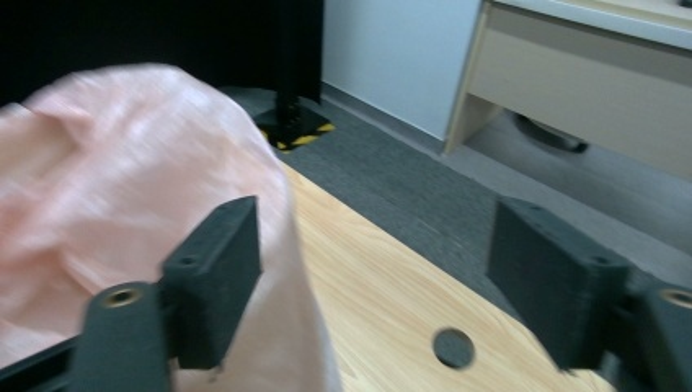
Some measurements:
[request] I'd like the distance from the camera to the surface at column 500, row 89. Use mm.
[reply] approx. 1356 mm
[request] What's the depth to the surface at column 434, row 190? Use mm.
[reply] approx. 1481 mm
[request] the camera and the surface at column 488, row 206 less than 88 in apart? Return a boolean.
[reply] true
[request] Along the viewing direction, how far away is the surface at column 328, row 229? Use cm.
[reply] approx. 53.7 cm
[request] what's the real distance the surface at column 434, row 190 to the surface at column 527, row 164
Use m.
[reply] approx. 0.506 m
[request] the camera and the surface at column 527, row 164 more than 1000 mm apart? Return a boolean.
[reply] true
